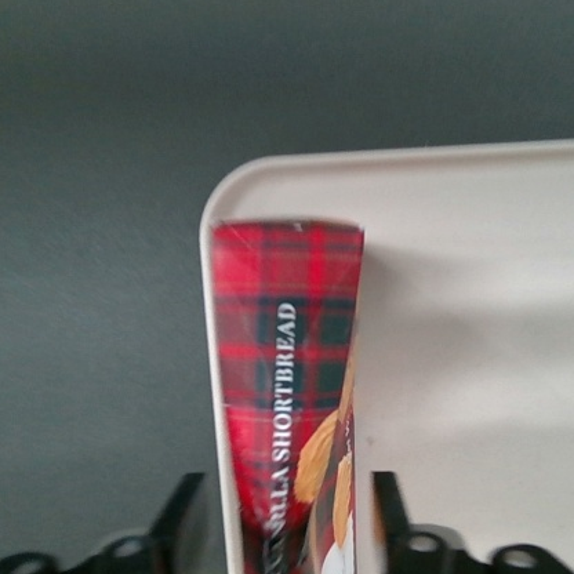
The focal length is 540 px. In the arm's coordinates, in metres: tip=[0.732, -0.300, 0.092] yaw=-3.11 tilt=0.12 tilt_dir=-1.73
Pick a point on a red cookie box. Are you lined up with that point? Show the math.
Red cookie box: at (289, 439)
Spot straight below the gripper: (284, 493)
Error right in the picture ≈ 0.004 m
Error up in the picture ≈ 0.023 m
Picture right, in the arm's axes = (cos(yaw), sin(yaw)) = (cos(-3.11), sin(-3.11)) = (-1.000, -0.032)
Picture up, in the arm's axes = (-sin(yaw), cos(yaw)) = (0.032, -1.000)
Move = error right * picture right + error up * picture up = 0.004 * (-1.000, -0.032) + 0.023 * (0.032, -1.000) = (-0.003, -0.023) m
Goal = tip + move = (0.732, -0.300) + (-0.003, -0.023) = (0.729, -0.323) m
Length of the move = sqrt((-0.003)^2 + (-0.023)^2) = 0.023 m
Lined up (within 0.02 m)? 0.023 >= 0.02, so no
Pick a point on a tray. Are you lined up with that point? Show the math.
Tray: at (540, 344)
Spot straight below the gripper: (284, 493)
Error right in the picture ≈ 0.115 m
Error up in the picture ≈ 0.035 m
Picture right, in the arm's axes = (cos(yaw), sin(yaw)) = (cos(-3.11), sin(-3.11)) = (-1.000, -0.032)
Picture up, in the arm's axes = (-sin(yaw), cos(yaw)) = (0.032, -1.000)
Move = error right * picture right + error up * picture up = 0.115 * (-1.000, -0.032) + 0.035 * (0.032, -1.000) = (-0.114, -0.039) m
Goal = tip + move = (0.732, -0.300) + (-0.114, -0.039) = (0.618, -0.339) m
Length of the move = sqrt((-0.114)^2 + (-0.039)^2) = 0.120 m
Lined up (within 0.02 m)? 0.120 >= 0.02, so no
